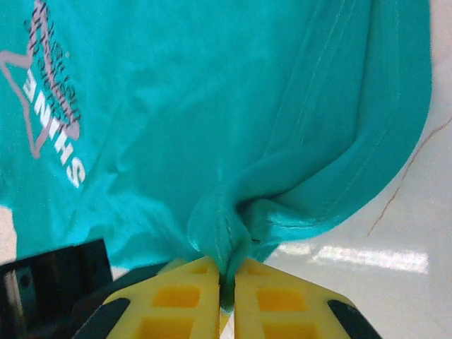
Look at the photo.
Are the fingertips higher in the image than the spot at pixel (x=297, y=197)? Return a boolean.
False
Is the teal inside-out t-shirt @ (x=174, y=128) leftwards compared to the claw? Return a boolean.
True
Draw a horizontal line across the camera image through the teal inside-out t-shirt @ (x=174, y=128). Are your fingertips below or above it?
Below
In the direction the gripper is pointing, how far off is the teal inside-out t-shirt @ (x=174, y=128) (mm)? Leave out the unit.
121
